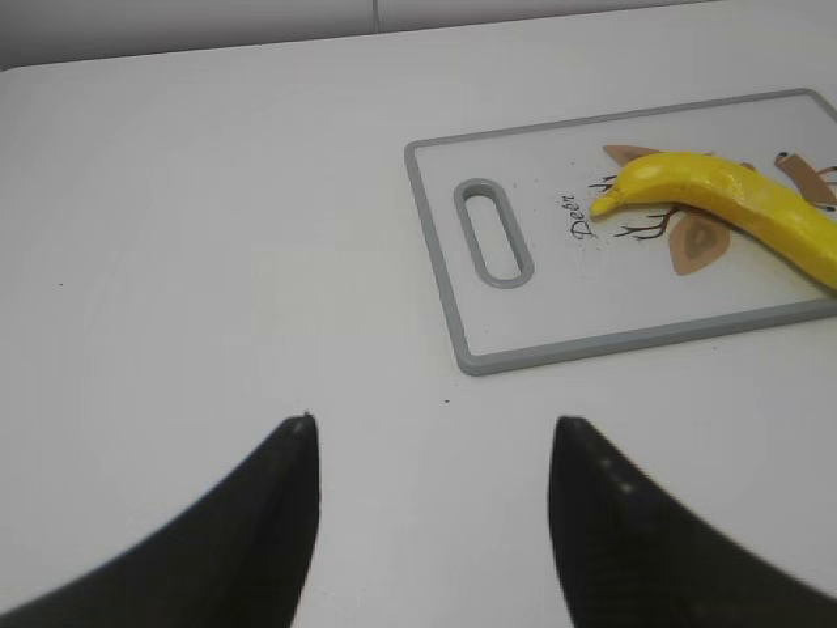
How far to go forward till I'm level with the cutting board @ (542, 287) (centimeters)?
around 30.6 centimeters
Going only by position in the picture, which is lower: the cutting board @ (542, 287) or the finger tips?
the finger tips
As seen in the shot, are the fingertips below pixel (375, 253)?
yes
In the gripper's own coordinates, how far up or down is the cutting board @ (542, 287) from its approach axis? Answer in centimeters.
7.4 centimeters down
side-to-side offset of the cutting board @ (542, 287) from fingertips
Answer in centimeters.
7.7 centimeters to the right
